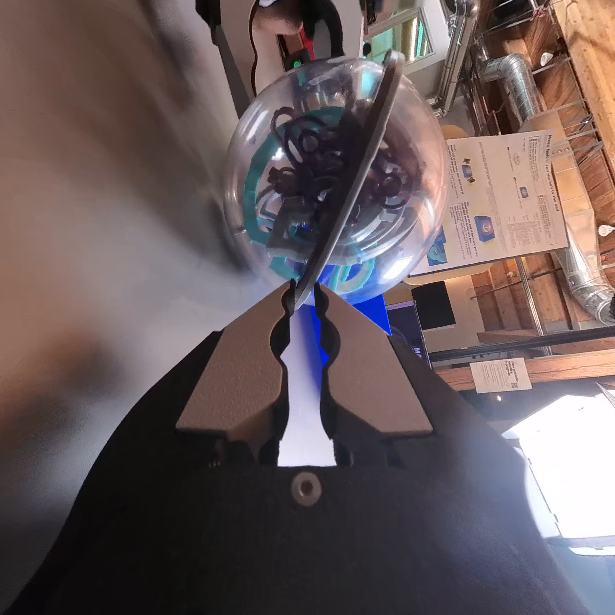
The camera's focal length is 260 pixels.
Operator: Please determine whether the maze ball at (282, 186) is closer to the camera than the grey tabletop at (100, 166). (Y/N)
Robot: N
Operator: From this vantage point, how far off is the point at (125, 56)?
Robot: about 0.136m
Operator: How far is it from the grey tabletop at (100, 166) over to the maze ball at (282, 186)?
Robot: about 0.082m
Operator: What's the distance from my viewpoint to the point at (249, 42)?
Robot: about 0.170m
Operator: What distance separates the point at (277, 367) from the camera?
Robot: about 0.081m
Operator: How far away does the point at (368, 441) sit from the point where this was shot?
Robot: about 0.066m
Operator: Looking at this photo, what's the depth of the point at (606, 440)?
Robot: about 0.431m
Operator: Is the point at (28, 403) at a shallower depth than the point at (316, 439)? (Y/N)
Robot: Y
